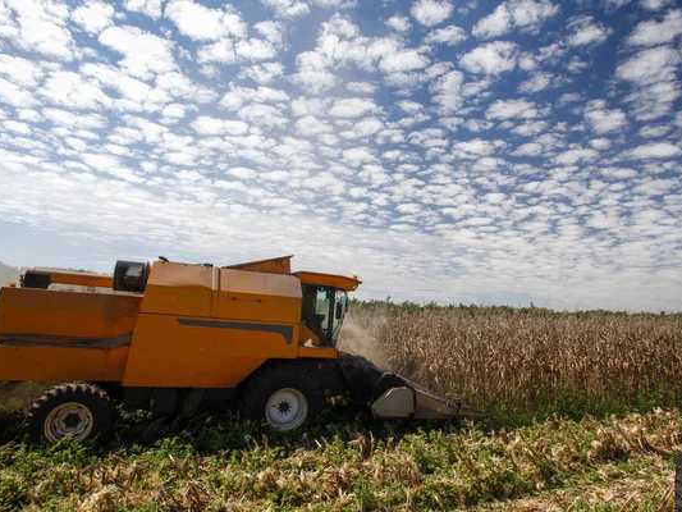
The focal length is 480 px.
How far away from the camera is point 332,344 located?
7.58m

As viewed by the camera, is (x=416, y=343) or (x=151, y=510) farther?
(x=416, y=343)

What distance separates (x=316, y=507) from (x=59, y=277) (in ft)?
16.2

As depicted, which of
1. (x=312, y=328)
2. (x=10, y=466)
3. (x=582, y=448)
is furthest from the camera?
(x=312, y=328)

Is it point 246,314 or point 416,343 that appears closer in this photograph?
point 246,314

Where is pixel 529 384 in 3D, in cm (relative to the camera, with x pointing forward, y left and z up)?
(901, -355, -244)

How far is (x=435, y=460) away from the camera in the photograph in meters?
5.39

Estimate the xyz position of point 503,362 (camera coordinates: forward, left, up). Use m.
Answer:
(9.03, -3.08, -2.03)

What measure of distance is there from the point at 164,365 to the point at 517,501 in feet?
14.6

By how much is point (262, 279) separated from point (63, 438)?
3090mm

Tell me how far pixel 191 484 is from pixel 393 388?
3.27 meters

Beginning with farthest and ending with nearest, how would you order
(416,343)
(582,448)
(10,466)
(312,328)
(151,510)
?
1. (416,343)
2. (312,328)
3. (582,448)
4. (10,466)
5. (151,510)

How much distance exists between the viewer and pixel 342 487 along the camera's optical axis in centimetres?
471

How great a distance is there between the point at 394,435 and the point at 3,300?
5.39 m

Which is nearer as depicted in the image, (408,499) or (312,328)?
(408,499)

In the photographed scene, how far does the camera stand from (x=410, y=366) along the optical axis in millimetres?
10688

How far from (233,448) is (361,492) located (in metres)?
2.08

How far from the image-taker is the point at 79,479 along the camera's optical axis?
180 inches

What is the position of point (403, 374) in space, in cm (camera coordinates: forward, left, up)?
(1068, -141, -267)

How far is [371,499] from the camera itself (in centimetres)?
437

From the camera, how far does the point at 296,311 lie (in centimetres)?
688

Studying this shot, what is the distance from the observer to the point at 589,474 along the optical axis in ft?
17.4

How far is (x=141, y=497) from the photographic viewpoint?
4.26m
